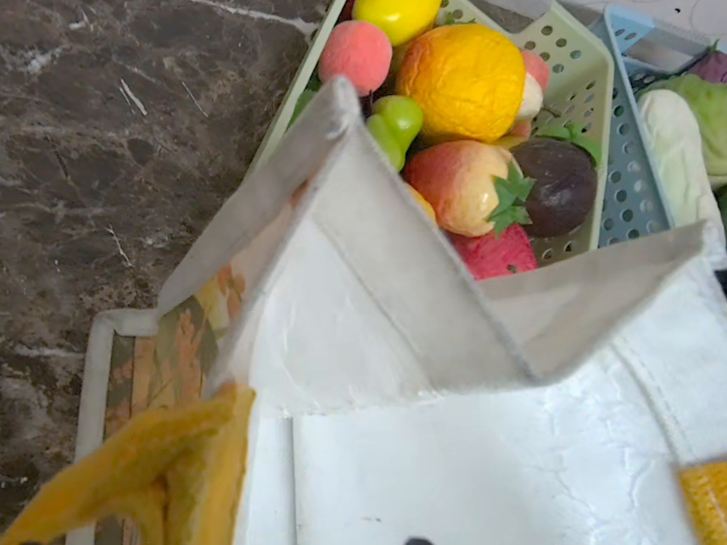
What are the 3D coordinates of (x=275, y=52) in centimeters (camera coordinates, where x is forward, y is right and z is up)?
(41.3, -6.7, 15.2)

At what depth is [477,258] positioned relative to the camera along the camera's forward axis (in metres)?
0.37

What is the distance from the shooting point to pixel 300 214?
0.409ft

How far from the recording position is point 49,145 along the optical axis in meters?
0.29

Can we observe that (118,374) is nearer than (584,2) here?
Yes

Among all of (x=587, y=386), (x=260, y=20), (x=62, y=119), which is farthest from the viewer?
(x=260, y=20)

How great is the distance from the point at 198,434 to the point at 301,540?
0.781 ft

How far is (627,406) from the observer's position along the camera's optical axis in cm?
20.7

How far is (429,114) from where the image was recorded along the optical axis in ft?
1.20

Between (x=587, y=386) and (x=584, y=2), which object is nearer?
(x=587, y=386)

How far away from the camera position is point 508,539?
23.3 cm

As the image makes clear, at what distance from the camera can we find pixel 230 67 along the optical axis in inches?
15.17

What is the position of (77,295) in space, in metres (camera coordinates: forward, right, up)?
(0.279, -0.152, -0.012)

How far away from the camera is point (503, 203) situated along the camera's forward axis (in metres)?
0.34

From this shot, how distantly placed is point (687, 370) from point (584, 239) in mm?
222

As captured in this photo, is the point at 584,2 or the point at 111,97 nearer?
the point at 111,97

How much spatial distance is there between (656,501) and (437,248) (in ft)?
0.43

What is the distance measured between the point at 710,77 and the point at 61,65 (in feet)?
1.75

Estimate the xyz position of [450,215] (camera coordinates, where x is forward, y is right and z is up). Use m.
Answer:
(0.345, 0.045, 0.030)

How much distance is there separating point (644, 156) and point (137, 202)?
369 mm

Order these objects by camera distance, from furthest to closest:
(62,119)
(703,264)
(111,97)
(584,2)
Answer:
(584,2), (111,97), (62,119), (703,264)

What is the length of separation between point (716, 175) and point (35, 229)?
520mm

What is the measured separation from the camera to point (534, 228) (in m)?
0.40
